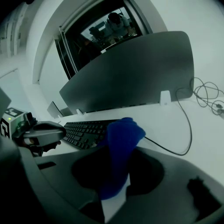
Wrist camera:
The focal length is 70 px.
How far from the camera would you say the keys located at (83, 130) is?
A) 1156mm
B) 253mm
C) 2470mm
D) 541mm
B) 253mm
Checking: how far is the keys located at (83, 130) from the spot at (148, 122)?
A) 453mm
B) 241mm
B) 241mm
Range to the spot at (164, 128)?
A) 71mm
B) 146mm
B) 146mm
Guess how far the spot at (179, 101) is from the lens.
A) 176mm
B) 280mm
A) 176mm
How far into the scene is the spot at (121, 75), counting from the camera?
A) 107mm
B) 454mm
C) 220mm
C) 220mm
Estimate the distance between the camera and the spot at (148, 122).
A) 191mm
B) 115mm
A) 191mm
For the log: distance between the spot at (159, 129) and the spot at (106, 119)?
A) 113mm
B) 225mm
B) 225mm
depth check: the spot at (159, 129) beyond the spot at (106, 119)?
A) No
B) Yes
A) No
